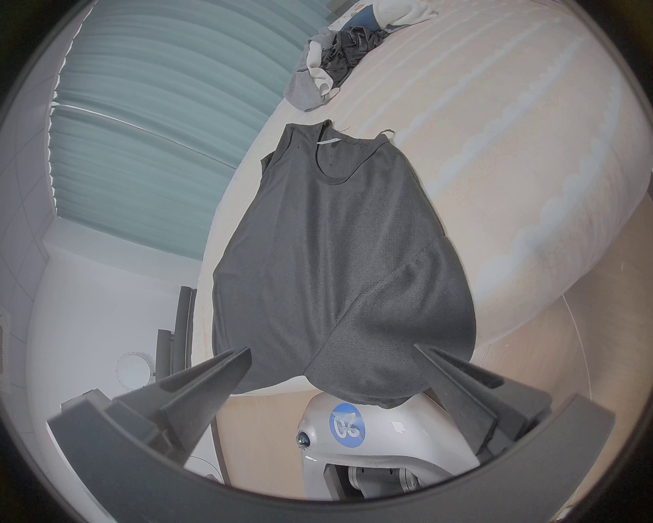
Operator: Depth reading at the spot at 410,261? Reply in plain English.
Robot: From the viewpoint of this photo, the spot at 410,261 is 0.117 metres away.
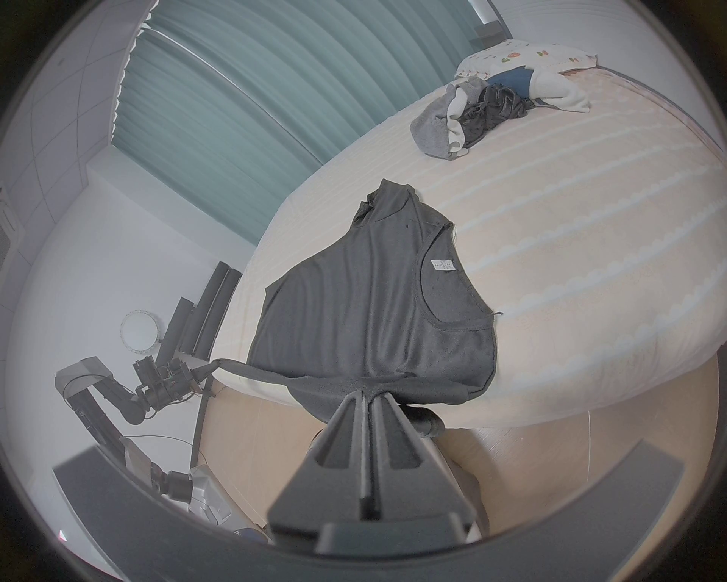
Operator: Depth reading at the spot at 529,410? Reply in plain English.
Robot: From the viewpoint of this photo, the spot at 529,410 is 0.144 metres away.
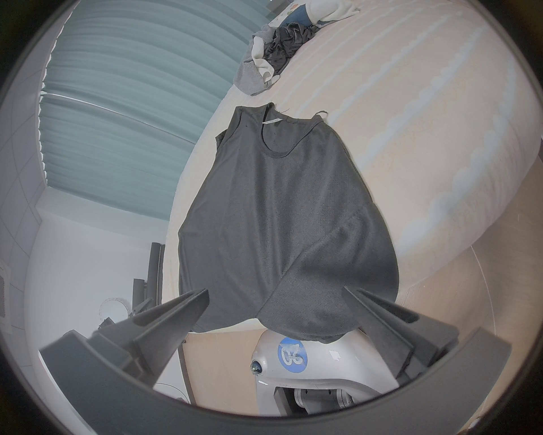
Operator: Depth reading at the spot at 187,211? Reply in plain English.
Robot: From the viewpoint of this photo, the spot at 187,211 is 0.614 metres away.
